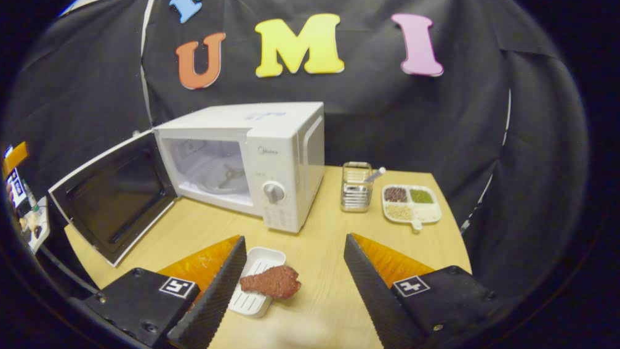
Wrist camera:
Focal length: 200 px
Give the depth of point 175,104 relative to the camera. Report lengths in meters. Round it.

Approximately 0.73 meters.

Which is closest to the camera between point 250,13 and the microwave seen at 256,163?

The microwave seen at 256,163 is in front.

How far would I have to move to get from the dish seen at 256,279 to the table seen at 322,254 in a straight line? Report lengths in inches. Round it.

Around 6 inches.

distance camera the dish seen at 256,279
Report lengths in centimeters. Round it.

24 centimeters, roughly.

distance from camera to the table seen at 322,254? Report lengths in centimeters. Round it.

Close to 36 centimeters.

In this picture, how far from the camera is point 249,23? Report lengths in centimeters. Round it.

It's roughly 56 centimeters from the lens.

